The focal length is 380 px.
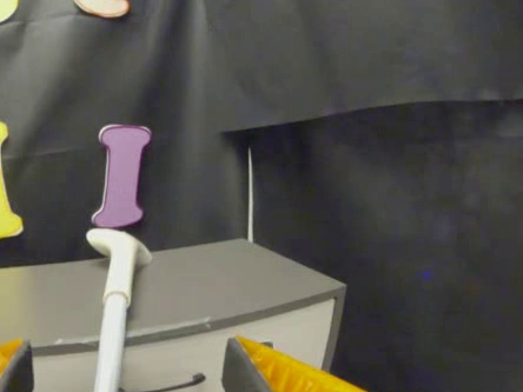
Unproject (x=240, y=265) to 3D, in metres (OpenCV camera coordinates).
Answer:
(-0.031, 0.132, 0.626)

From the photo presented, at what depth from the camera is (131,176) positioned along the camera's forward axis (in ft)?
2.988

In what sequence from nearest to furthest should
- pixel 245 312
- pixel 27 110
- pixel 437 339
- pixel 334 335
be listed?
pixel 245 312 < pixel 334 335 < pixel 437 339 < pixel 27 110

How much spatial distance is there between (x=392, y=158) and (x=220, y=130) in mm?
453

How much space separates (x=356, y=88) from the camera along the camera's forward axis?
651 mm

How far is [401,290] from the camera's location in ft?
2.262

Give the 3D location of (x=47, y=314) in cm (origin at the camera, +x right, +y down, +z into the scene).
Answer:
(-25.9, 17.8, 40.1)

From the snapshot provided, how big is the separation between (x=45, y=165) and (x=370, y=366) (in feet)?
3.007

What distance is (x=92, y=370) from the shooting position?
13.81 inches

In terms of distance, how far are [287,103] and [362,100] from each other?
18.9cm

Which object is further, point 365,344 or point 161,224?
point 161,224

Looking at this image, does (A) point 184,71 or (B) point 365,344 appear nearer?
(B) point 365,344

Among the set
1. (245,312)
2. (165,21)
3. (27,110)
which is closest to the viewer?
(245,312)

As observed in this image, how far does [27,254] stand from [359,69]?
846 mm

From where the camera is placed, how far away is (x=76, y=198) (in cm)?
82.6

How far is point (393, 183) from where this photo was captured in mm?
686

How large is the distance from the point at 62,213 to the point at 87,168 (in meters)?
0.139

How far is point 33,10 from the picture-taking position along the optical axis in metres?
0.701

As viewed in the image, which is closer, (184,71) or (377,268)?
(377,268)

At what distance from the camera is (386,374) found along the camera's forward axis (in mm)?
706

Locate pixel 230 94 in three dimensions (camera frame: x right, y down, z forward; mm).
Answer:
(-66, -286, 913)

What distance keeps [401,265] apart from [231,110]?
0.567m

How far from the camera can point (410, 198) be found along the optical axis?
0.663m
